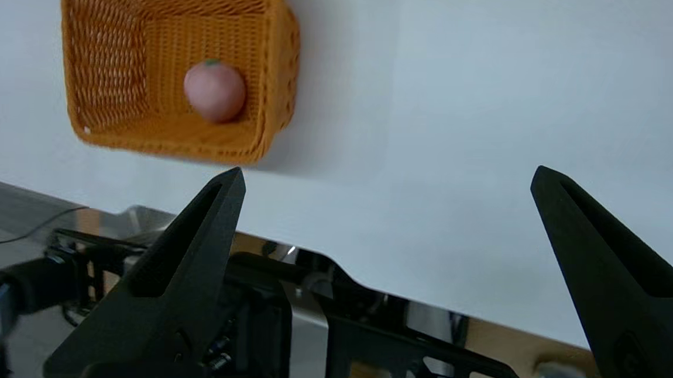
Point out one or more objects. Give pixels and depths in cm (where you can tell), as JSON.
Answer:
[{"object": "peach", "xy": [215, 92], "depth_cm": 42.9}, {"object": "basket", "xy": [176, 71]}]

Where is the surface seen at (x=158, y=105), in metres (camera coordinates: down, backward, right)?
(-0.113, -0.522, -0.239)

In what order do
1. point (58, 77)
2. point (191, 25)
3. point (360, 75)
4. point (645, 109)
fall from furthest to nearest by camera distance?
point (58, 77), point (191, 25), point (360, 75), point (645, 109)

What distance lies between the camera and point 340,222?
43.3 centimetres

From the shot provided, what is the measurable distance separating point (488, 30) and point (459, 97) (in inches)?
2.59

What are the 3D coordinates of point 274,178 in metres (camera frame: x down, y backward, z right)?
(-0.013, -0.469, -0.075)

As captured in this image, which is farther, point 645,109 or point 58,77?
point 58,77

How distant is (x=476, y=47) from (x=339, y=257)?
26.4 centimetres

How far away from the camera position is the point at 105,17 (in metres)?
0.475

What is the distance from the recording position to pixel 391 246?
409 mm

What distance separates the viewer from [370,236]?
16.49 inches

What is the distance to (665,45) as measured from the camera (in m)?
0.296

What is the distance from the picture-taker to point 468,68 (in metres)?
0.363

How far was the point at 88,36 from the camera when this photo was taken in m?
0.463

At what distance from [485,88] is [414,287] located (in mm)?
215

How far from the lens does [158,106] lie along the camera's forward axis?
522 mm

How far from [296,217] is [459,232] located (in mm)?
191
